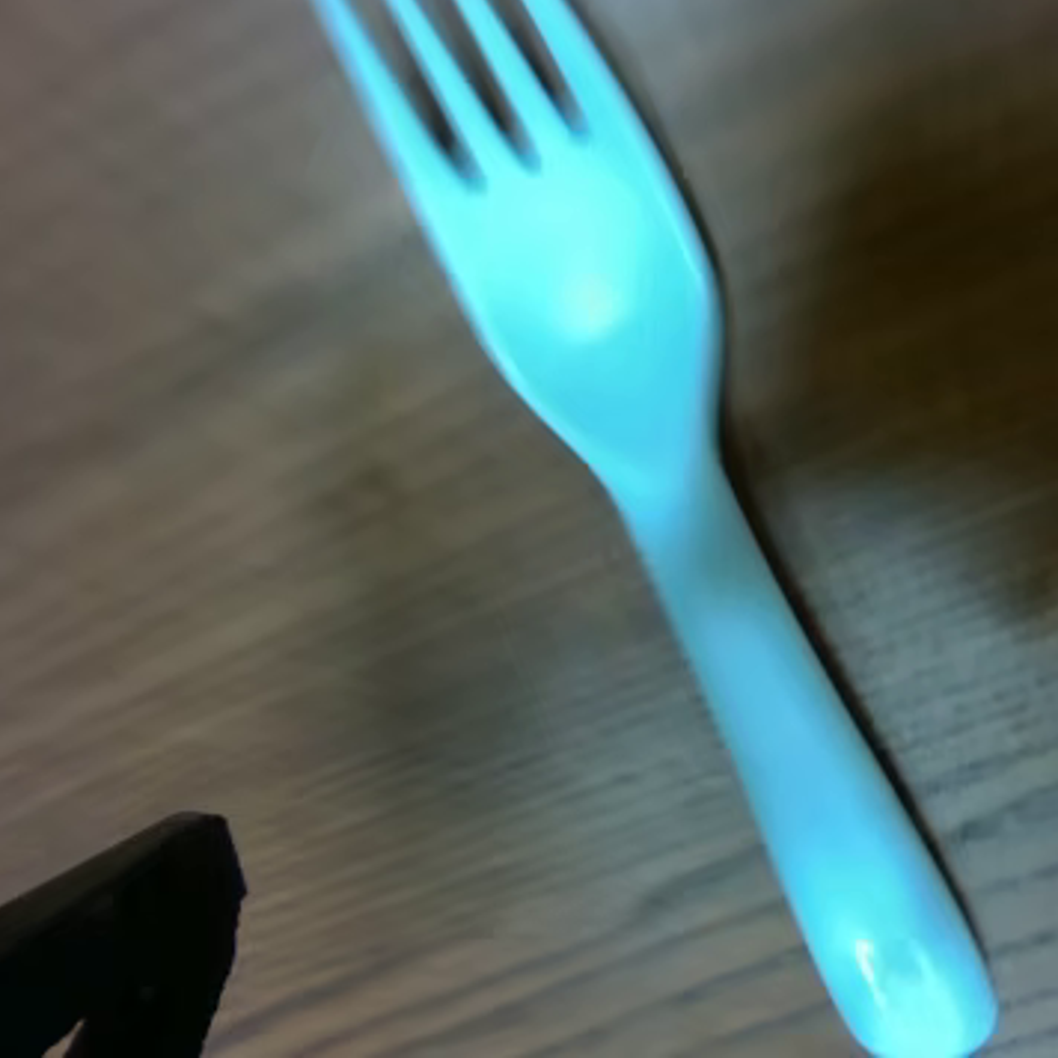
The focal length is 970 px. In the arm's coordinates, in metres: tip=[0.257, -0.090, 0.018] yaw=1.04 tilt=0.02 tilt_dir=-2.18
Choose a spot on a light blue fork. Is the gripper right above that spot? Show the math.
Light blue fork: pixel (554, 215)
Spot straight below the gripper: (680, 702)
Offset right in the picture ~ -0.012 m
Offset up in the picture ~ 0.060 m
Picture right, in the arm's axes = (cos(yaw), sin(yaw)) = (cos(1.04), sin(1.04)) = (0.506, 0.862)
Picture up, in the arm's axes = (-sin(yaw), cos(yaw)) = (-0.862, 0.506)
Move = offset right * picture right + offset up * picture up = -0.012 * (0.506, 0.862) + 0.060 * (-0.862, 0.506) = (-0.058, 0.020) m
New position = tip + move = (0.257, -0.090) + (-0.058, 0.020) = (0.199, -0.070) m
Distance to move = sqrt((-0.058)**2 + 0.020**2) = 0.061 m
Lined up (within 0.02 m)? 0.061 >= 0.02, so no
